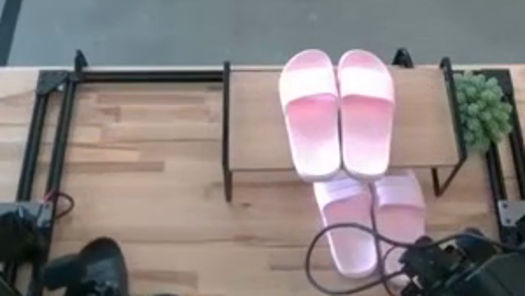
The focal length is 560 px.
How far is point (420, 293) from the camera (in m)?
0.814
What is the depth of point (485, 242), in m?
0.814
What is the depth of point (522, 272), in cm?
63.4
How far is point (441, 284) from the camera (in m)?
0.759
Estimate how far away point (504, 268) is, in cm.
63.8
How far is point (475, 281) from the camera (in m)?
0.642
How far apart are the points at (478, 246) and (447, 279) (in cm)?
9.0
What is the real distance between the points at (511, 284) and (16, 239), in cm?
72.3
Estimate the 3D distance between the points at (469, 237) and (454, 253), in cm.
3.2
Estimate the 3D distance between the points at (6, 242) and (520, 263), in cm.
74.7
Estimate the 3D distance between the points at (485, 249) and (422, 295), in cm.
11.3
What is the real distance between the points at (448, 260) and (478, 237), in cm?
7.1
